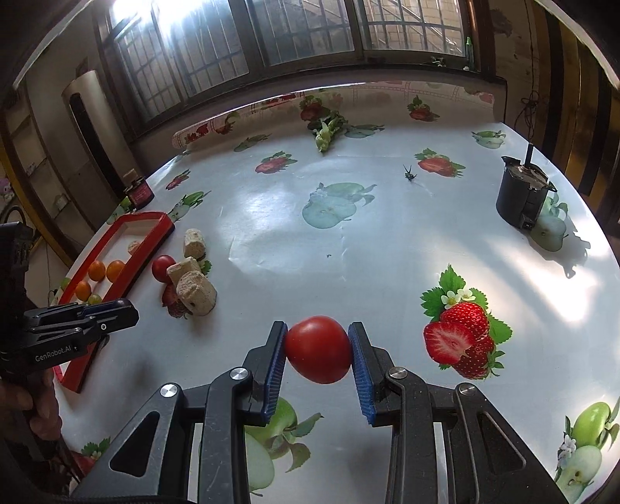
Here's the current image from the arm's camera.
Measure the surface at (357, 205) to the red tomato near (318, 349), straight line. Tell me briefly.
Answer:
approx 8 inches
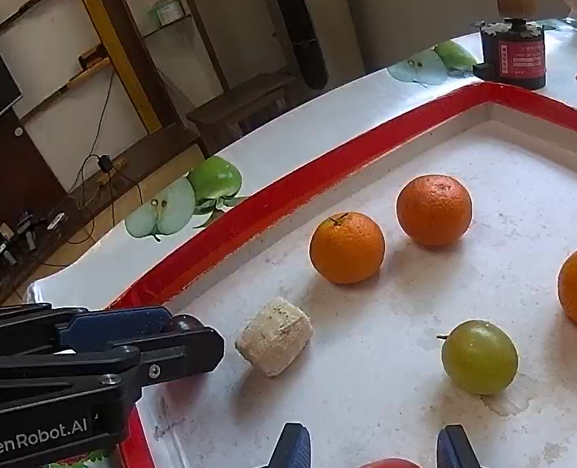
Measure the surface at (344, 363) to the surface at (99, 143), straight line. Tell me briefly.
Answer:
approx 80 inches
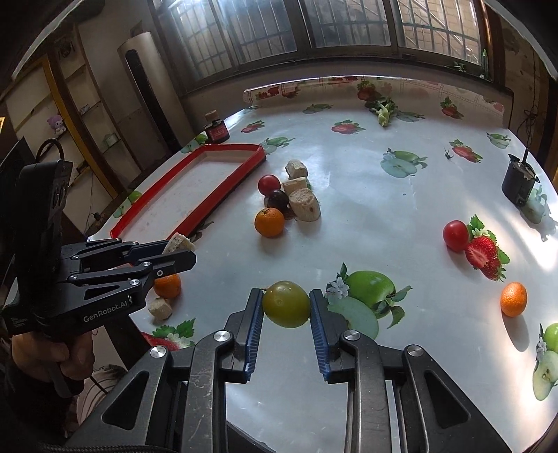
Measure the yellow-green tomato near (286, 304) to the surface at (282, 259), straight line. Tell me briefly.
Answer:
approx 5 inches
